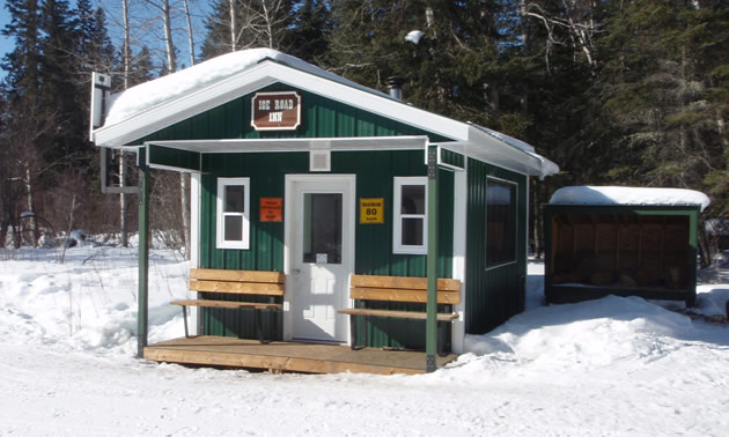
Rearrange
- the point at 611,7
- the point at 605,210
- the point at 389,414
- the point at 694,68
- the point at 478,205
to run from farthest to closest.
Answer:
the point at 611,7 → the point at 694,68 → the point at 605,210 → the point at 478,205 → the point at 389,414

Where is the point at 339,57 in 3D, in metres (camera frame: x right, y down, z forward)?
(-0.72, -4.69, 19.70)

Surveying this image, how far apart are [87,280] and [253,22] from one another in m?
13.3

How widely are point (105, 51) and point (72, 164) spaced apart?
28.6ft

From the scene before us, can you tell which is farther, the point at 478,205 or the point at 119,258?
the point at 119,258

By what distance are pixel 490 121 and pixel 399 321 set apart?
10.9m

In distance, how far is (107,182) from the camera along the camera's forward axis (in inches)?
457

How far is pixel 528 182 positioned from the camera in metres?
12.1

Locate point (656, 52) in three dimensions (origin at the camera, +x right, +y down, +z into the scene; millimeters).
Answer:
(7792, -4428, 18078)

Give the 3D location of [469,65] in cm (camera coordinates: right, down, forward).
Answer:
(269, -394, 1741)

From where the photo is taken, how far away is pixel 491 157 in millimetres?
8828

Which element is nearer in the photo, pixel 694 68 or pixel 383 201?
pixel 383 201

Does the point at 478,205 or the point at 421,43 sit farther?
the point at 421,43

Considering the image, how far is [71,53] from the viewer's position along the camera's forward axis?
19.5 m

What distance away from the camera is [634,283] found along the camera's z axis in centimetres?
1274

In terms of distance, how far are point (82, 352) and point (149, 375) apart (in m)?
1.75

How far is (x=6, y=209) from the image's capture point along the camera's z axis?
75.7ft

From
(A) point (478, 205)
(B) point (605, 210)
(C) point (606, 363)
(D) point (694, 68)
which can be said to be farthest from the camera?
(D) point (694, 68)

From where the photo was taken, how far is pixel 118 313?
996 cm

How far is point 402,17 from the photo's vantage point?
19.0 meters

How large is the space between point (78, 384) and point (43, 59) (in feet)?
115

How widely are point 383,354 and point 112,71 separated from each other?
16.2 metres

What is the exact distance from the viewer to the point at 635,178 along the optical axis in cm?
1941
